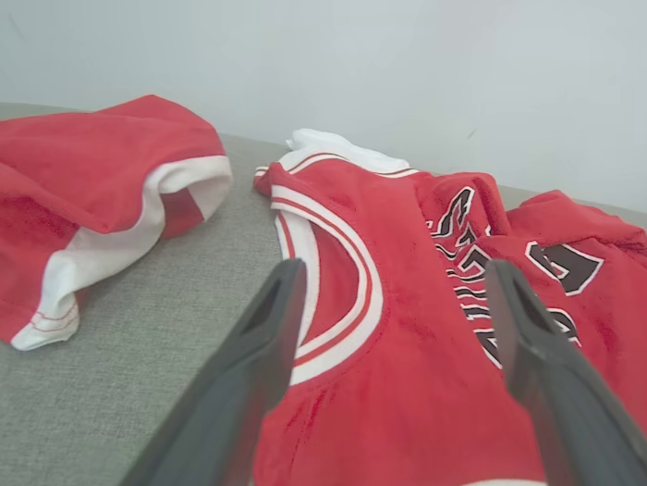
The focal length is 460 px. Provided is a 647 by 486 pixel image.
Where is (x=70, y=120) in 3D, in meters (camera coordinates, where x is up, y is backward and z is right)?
(0.078, -0.301, -0.159)

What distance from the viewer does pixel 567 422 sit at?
0.066 metres

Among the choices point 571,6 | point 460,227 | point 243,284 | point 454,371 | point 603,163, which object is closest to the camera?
point 454,371

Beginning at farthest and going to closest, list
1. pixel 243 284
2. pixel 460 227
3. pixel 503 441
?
pixel 460 227 > pixel 243 284 > pixel 503 441

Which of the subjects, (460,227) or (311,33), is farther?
(311,33)

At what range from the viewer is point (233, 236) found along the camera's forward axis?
29.7 cm

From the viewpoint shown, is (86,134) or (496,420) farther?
(86,134)

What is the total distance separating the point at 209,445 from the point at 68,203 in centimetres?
20.2

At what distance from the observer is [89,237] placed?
9.10 inches

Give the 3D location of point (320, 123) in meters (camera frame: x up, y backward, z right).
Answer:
(0.165, -0.623, -0.003)

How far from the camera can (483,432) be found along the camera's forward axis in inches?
7.52

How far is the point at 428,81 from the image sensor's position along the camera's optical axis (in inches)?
23.30

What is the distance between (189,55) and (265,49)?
0.312ft

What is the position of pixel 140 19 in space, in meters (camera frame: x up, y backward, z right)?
(0.267, -0.555, -0.218)

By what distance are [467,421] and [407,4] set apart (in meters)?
0.510

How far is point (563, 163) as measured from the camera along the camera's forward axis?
0.661 meters

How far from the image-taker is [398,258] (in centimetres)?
27.2

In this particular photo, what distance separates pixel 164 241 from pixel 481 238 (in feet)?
0.659

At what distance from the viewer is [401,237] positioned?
285 mm

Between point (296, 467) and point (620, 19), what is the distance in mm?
668

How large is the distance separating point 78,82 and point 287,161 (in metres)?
0.389

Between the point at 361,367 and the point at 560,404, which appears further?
the point at 361,367

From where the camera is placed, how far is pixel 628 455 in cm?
5.8
